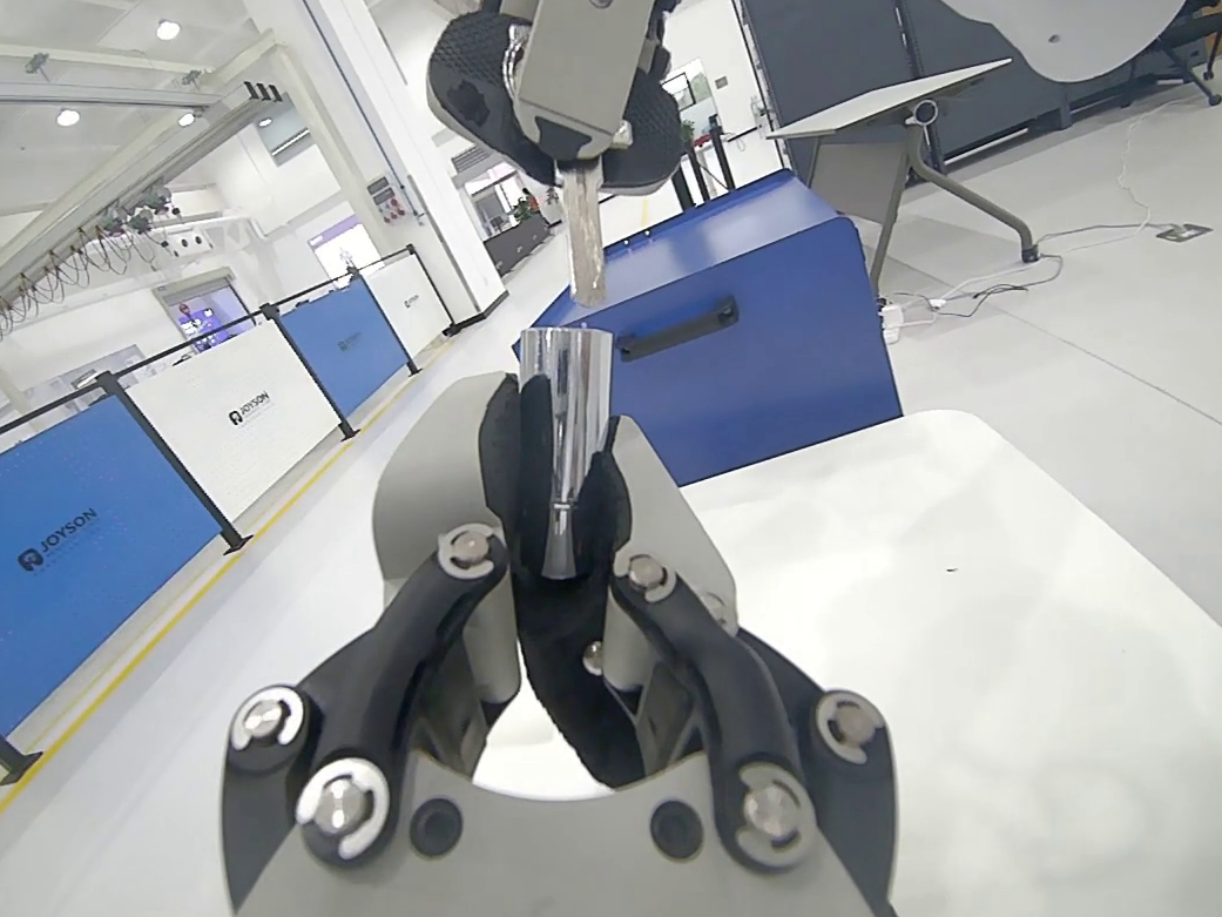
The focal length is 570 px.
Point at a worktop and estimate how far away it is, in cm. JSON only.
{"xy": [959, 624], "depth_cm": 35.9}
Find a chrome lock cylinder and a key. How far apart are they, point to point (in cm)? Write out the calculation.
Chrome lock cylinder: pixel (561, 413), depth ~ 11.7 cm
Key: pixel (580, 240), depth ~ 12.1 cm
Gap in the image plane ~ 3.8 cm
Depth gap = 12.1 - 11.7 = 0.4 cm
Total distance = sqrt(gap in the image plane**2 + depth gap**2) = sqrt(3.8**2 + 0.4**2) = 3.8 cm
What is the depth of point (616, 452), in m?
0.119
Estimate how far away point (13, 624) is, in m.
2.268
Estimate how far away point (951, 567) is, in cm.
40.1
